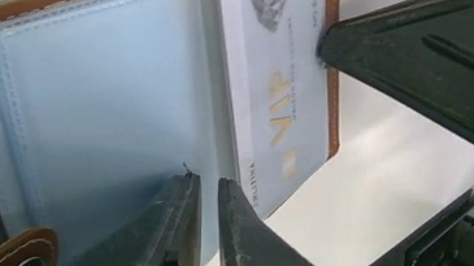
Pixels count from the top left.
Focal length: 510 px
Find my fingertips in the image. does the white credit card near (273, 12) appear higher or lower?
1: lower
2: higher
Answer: 2
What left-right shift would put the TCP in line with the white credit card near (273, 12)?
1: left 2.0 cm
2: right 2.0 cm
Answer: 2
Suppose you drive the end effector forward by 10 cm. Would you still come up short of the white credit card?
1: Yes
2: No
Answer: 2
